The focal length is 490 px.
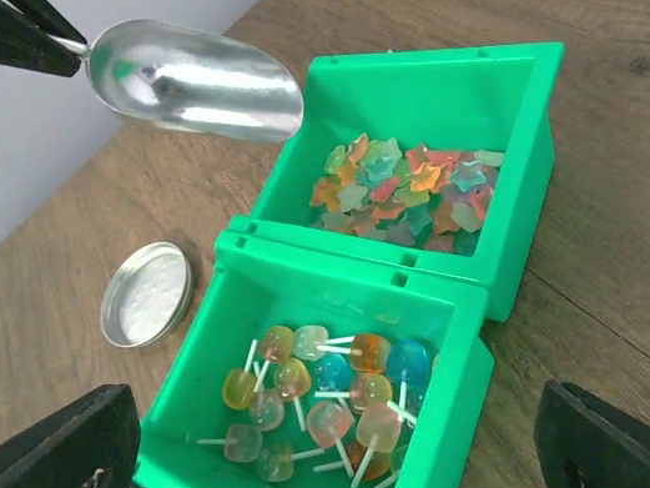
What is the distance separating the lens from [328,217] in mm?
320

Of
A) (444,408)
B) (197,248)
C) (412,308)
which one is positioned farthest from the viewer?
(197,248)

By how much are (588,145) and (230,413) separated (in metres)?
0.259

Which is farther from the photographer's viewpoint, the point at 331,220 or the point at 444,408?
the point at 331,220

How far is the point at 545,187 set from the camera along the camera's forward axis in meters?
0.263

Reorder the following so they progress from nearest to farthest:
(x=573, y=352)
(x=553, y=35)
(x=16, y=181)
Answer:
(x=573, y=352) → (x=553, y=35) → (x=16, y=181)

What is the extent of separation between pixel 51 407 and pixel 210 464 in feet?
0.632

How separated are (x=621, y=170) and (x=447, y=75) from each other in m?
0.107

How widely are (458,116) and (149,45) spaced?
174 millimetres

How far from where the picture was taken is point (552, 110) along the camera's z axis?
0.956 ft

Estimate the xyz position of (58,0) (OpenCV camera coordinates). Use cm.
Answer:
(-27.1, -24.7, 48.8)

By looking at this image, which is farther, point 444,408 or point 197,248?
point 197,248

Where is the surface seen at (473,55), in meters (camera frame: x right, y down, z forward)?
(0.072, -0.091, 0.232)

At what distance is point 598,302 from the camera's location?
232mm

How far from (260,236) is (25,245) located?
1.283 feet

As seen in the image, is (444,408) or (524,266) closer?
(444,408)

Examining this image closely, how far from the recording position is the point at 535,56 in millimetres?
214

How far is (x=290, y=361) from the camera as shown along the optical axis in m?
0.285

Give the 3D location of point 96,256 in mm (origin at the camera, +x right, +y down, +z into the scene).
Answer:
(-207, 11, 442)

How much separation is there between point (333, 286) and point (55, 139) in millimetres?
486

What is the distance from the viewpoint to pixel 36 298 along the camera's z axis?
45.5 cm

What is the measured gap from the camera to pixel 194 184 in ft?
1.390

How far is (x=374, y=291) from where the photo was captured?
205mm
